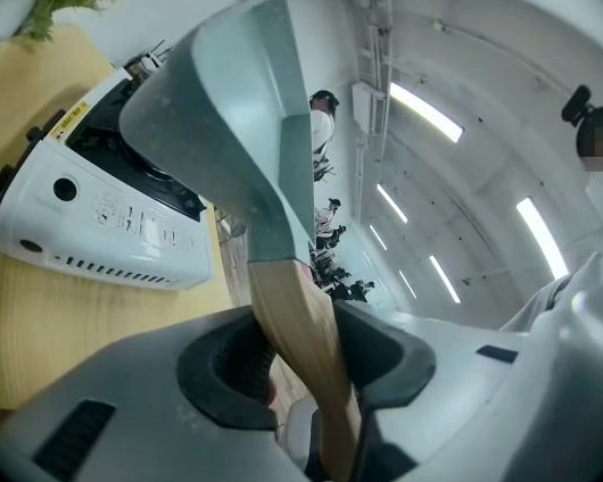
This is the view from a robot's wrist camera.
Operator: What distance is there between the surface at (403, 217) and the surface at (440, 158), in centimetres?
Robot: 173.7
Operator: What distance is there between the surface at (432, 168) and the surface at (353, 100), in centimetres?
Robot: 207.3
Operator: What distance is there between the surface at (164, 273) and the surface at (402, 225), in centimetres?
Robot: 617.4
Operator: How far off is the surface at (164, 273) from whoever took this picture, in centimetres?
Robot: 17.4
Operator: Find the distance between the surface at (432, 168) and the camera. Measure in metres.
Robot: 2.605
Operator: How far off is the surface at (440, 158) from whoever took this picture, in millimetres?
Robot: 2278
